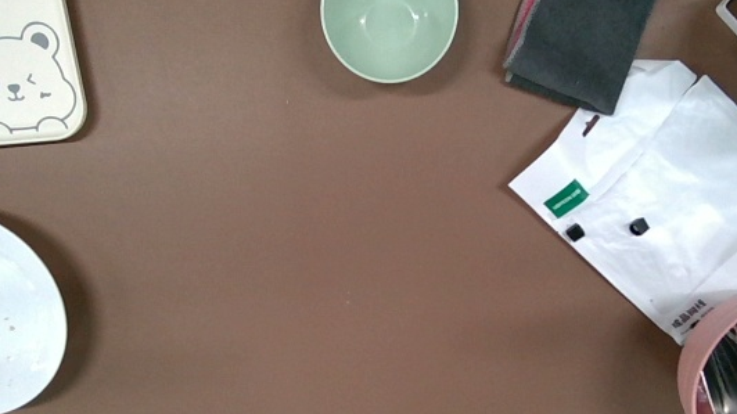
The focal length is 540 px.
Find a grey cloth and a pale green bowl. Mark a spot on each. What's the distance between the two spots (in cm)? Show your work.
Grey cloth: pixel (571, 56), depth ~ 50.9 cm
Pale green bowl: pixel (389, 3), depth ~ 50.5 cm
Offset in the image plane ~ 17.9 cm
Depth offset = 50.9 - 50.5 = 0.4 cm
Straight-line distance = sqrt(offset in the image plane**2 + depth offset**2) = sqrt(17.9**2 + 0.4**2) = 17.9 cm
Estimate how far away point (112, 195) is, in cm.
55.1
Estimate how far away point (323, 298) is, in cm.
57.7
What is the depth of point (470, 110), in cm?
53.9
